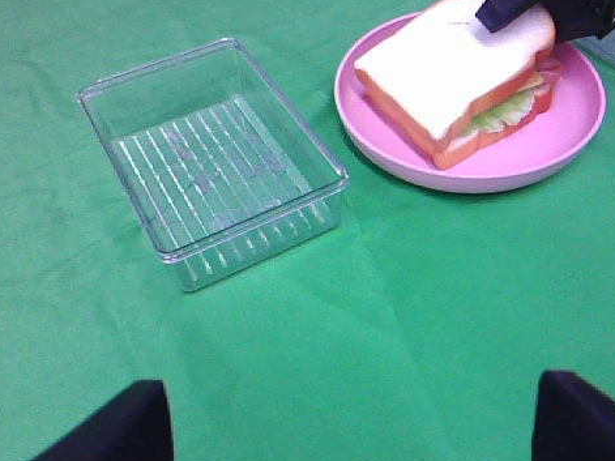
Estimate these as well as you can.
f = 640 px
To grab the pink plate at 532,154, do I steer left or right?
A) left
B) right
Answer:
B
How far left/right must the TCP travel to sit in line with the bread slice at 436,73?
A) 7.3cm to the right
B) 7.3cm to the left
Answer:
A
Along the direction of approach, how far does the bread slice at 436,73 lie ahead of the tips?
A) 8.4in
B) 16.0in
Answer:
B
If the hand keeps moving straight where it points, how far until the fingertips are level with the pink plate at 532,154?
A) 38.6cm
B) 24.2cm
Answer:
A
